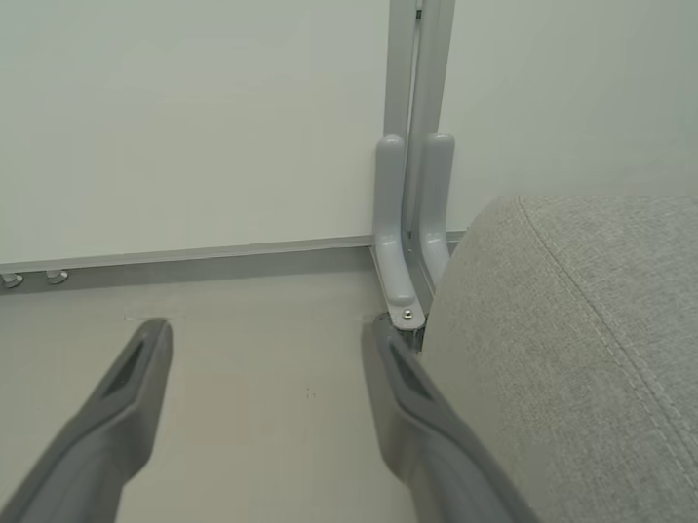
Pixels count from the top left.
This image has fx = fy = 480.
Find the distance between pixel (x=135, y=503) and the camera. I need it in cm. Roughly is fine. Somewhere near 48 cm.
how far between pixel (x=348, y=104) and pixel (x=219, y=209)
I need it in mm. The distance is about 240 mm.
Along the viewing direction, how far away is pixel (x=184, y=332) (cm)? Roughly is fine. 70 cm from the camera.
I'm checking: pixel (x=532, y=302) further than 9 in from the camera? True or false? true
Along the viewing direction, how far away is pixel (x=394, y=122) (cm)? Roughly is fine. Pixel (x=394, y=122) sits about 69 cm away.
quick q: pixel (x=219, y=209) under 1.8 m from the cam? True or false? true
